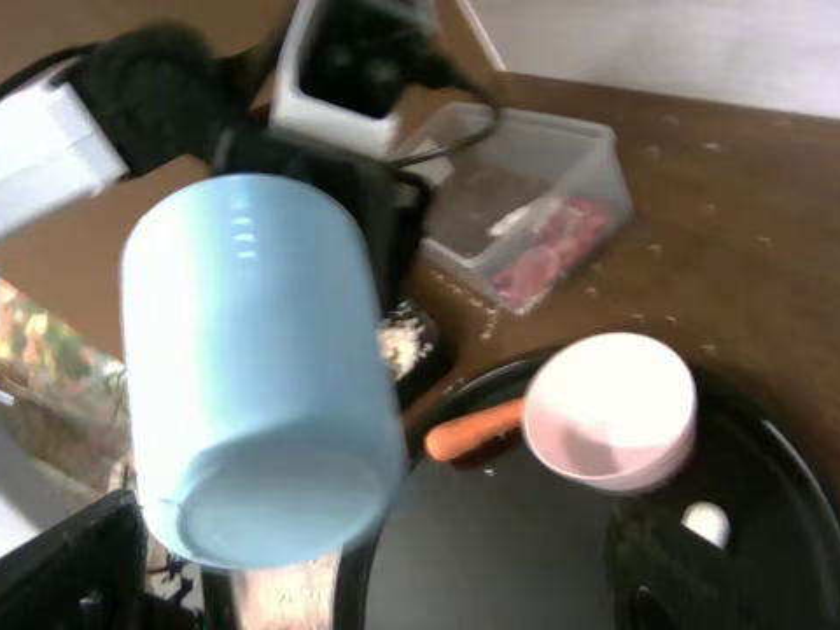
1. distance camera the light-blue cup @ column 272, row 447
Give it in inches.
5.1 in
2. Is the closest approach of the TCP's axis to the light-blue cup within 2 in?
Yes
